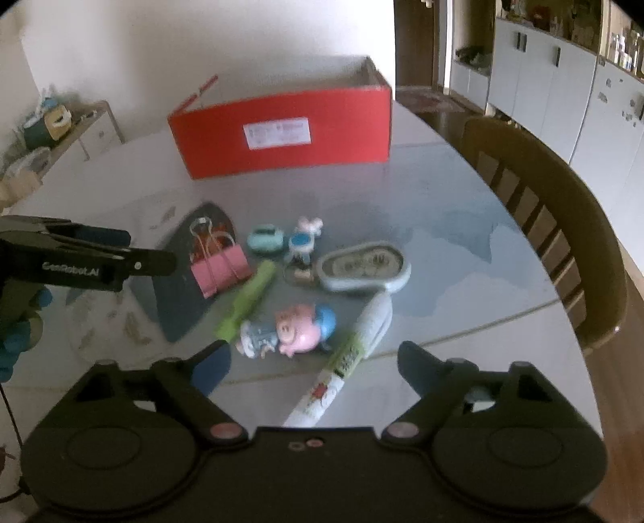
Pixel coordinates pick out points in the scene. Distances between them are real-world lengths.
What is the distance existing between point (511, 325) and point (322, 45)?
124.4 centimetres

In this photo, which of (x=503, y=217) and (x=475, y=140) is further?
(x=475, y=140)

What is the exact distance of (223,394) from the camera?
0.681 ft

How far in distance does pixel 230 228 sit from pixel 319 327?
0.173 meters

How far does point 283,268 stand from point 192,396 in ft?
0.693

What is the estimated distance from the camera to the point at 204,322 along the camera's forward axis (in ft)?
0.817

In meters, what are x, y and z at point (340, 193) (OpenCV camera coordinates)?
(0.030, -0.093, 0.337)

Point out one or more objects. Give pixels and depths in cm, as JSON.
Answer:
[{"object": "oval pale-blue case", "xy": [364, 266], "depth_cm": 25.1}, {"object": "white-and-green marker", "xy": [354, 354], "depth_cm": 20.2}, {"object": "green tube", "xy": [250, 300], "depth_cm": 24.4}, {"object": "wooden chair", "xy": [564, 225], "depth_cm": 31.2}, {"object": "open red box", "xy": [282, 133], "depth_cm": 33.7}, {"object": "glossy round table", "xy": [463, 225], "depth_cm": 28.8}]

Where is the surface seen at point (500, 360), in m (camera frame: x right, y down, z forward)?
(0.147, 0.068, 0.196)

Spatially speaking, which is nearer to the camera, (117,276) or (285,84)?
(117,276)

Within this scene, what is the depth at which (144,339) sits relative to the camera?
244mm

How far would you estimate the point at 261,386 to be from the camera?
0.210 m

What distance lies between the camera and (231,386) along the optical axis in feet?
0.695

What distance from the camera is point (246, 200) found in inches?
13.81

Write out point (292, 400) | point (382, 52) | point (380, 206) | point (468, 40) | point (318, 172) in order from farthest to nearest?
point (468, 40)
point (382, 52)
point (318, 172)
point (380, 206)
point (292, 400)

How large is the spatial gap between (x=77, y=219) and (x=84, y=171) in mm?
249

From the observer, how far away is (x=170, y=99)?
3.359ft

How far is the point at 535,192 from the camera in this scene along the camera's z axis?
369 millimetres
